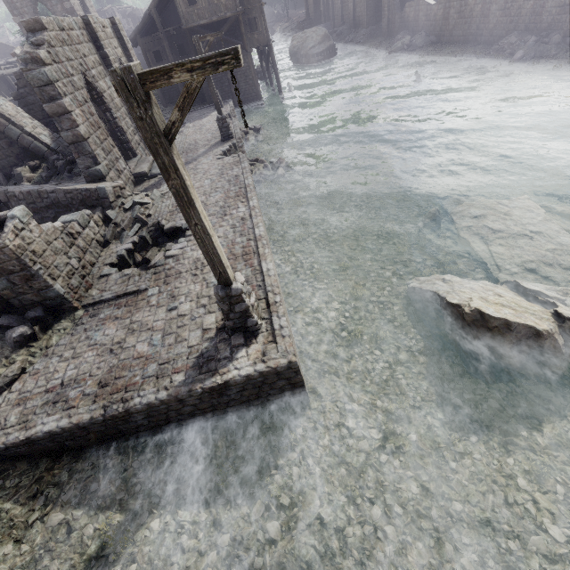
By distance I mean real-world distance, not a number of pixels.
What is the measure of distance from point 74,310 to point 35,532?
498 cm

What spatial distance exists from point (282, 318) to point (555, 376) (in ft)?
19.7

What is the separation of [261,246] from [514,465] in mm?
7410

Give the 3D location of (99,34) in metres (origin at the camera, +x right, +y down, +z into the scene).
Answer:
(-9.65, -13.03, 14.81)

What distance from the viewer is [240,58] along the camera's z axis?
129 inches

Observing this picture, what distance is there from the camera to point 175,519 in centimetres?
529

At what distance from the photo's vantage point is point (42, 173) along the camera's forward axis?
53.6ft

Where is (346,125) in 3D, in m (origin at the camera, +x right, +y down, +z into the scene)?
(4.51, -11.81, 21.06)

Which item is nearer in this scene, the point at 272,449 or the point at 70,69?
the point at 272,449

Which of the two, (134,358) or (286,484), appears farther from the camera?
(134,358)

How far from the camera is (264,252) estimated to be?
26.8ft

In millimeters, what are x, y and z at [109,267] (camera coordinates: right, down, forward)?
(-5897, -582, 9555)

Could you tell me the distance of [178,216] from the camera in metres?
11.2

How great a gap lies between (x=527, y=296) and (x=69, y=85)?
1736 centimetres

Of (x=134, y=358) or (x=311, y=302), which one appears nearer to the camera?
(x=134, y=358)

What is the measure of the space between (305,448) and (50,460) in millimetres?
5382

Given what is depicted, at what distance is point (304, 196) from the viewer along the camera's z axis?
1407 cm

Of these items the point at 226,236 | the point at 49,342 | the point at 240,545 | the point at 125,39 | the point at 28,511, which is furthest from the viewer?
the point at 125,39

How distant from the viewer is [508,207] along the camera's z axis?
393 inches

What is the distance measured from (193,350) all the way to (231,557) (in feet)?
12.1

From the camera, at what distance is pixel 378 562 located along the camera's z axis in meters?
4.66

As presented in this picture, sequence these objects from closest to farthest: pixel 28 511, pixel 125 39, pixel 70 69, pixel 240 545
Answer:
pixel 240 545 < pixel 28 511 < pixel 70 69 < pixel 125 39

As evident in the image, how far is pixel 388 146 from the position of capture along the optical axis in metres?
17.0
